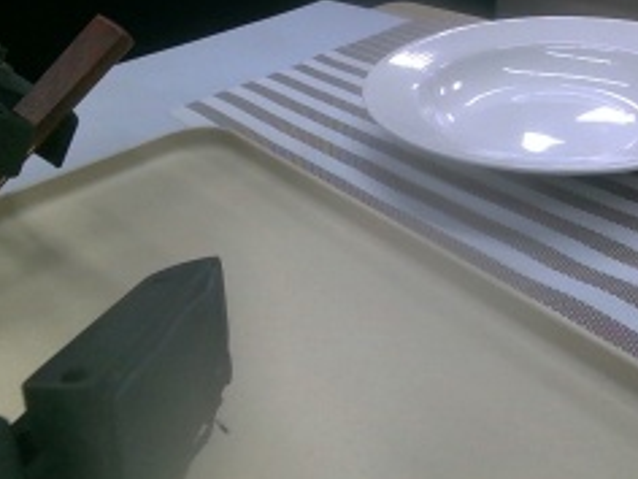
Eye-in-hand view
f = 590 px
Which of point x=317, y=231 and point x=636, y=296 is at the greater distance from the camera?
=> point x=317, y=231
From the camera, how far is point x=347, y=369 in millimetres? Roughly is fine. Leave out the unit.
=> 208
What's the 3D distance point x=347, y=369 to point x=344, y=334 in millimetres? Roughly is fine. Leave out the unit.
=> 17
How far off is point x=317, y=231 from point x=636, y=296 in millimetres? Roughly is fine. Leave out the unit.
=> 142
Could you figure out which of point x=171, y=150 and point x=344, y=334 is farther away?
=> point x=171, y=150
Estimate the distance between the camera and point x=423, y=391. Measure in millimetres. Roughly is fine. Leave out the unit.
=> 194
Can you tell how far point x=6, y=334 is from the camera in millimetres? Roughly is fine. Leave out the unit.
=> 257
How far do you reckon point x=423, y=391 is from point x=171, y=150 in millimetres? Roughly is fine. Leave out the unit.
=> 235
